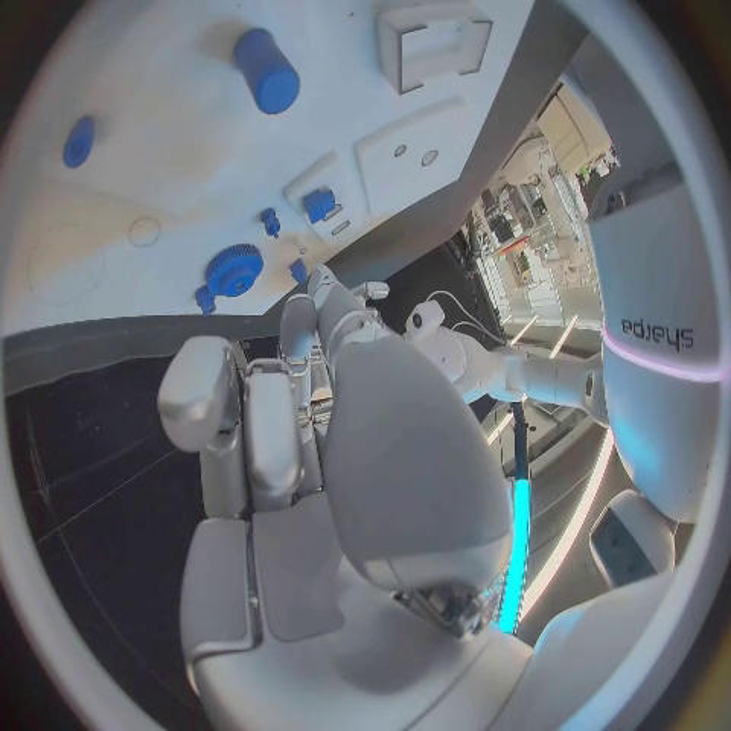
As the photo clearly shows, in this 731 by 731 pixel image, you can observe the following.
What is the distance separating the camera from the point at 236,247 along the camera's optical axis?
0.16 metres

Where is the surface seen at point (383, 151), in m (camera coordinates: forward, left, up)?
(0.141, -0.021, 0.149)

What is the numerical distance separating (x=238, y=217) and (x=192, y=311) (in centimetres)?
12.8

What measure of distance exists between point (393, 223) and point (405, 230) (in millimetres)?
71

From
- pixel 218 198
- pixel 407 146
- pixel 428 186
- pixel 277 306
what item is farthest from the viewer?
pixel 277 306

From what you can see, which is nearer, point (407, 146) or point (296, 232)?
point (407, 146)

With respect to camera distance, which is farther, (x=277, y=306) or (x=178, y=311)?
(x=277, y=306)

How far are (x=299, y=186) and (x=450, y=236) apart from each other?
1.981ft

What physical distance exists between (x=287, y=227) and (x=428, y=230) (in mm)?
368

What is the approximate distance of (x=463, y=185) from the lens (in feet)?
0.91

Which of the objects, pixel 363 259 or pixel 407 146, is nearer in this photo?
pixel 407 146

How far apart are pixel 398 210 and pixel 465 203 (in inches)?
8.62

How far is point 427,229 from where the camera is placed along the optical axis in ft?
1.37

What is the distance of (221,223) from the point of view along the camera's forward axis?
0.420ft

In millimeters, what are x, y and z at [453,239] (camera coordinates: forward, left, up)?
(666, -353, 375)

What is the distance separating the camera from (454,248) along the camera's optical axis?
0.67 m

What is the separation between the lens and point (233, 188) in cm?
10.8

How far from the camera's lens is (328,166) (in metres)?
0.13

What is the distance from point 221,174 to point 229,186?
0.042ft

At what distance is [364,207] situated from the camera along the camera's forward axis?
22.0cm

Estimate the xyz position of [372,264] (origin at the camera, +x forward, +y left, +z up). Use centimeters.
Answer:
(46.0, -3.3, 19.0)

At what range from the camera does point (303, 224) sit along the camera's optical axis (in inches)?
7.80

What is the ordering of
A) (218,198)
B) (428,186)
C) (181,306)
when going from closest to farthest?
(218,198), (181,306), (428,186)
